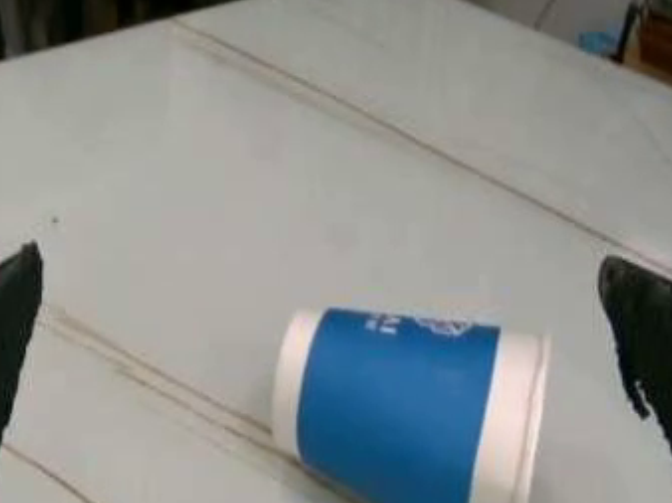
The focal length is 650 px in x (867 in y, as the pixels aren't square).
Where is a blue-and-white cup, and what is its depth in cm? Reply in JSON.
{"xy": [418, 412], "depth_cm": 27.8}
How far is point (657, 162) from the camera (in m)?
0.60
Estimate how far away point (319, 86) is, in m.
0.68
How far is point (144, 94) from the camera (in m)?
0.64
